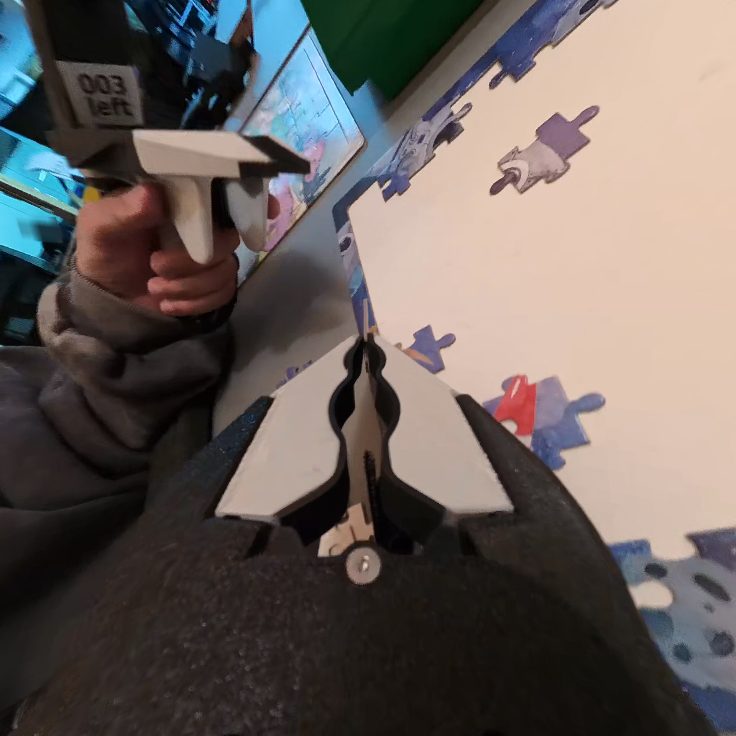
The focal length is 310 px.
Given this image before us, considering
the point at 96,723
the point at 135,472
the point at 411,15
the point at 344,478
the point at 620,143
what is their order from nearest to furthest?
the point at 96,723
the point at 344,478
the point at 620,143
the point at 411,15
the point at 135,472

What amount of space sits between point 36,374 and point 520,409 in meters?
0.485

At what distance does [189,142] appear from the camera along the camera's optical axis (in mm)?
130

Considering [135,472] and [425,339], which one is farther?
[135,472]

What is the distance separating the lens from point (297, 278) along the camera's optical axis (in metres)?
0.268

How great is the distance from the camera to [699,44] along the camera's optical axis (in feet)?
0.394

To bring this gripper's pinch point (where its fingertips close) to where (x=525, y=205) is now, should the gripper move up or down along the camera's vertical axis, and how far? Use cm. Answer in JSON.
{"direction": "up", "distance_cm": 6.4}

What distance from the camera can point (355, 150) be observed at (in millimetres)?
259

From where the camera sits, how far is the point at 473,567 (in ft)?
0.168

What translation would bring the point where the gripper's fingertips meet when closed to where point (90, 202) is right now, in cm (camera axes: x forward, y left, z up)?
(3.2, 16.5, 8.4)

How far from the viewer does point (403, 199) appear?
208mm

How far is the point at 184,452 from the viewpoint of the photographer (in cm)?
27.7

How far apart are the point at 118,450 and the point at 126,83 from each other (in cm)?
30.8

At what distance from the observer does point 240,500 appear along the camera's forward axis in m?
0.066

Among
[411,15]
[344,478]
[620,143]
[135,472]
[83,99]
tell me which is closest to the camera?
[344,478]

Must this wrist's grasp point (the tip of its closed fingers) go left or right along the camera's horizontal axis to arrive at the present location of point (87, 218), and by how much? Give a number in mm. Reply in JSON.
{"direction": "left", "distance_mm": 167}

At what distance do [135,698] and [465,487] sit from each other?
6.1 centimetres

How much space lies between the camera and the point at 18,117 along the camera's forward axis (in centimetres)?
79.9

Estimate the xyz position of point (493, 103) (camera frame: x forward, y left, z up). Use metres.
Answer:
(0.179, -0.073, 0.153)

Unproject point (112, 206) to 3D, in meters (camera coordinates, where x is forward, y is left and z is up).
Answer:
(0.172, 0.143, 0.090)

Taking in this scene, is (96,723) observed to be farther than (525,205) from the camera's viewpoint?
No

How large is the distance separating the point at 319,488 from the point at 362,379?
122mm

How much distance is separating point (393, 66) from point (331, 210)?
10.6cm

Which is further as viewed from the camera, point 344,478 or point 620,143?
point 620,143

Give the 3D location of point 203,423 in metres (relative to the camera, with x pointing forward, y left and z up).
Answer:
(0.293, 0.156, -0.052)

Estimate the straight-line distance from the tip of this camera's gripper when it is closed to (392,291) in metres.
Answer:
0.053

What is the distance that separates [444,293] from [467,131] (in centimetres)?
10.6
